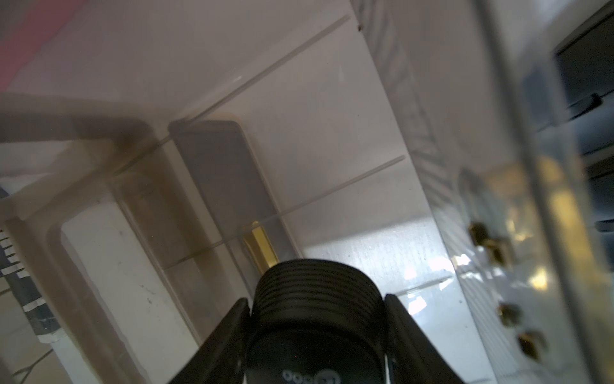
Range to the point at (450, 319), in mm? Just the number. 177
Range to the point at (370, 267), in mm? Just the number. 185
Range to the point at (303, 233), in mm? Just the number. 194
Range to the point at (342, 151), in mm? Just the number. 169
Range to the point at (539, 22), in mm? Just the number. 122
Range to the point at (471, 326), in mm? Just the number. 174
